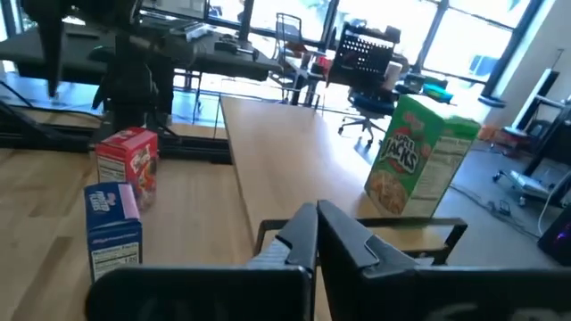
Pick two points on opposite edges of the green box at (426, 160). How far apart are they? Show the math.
Physical span ≈ 7.9 cm
Endpoints: (381, 143), (455, 172)
Apparent span = √((455 - 381)² + (172 - 143)²) = 79 px
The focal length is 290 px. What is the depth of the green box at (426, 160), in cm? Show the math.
Depth = focal length × physical span / apparent span = 290 × 7.9 / 79 = 29.0 cm
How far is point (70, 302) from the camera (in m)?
0.30
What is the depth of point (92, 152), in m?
0.54
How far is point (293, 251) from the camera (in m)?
0.07
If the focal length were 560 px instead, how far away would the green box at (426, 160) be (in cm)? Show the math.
Depth = focal length × physical span / apparent span = 560 × 7.9 / 79 = 56.0 cm
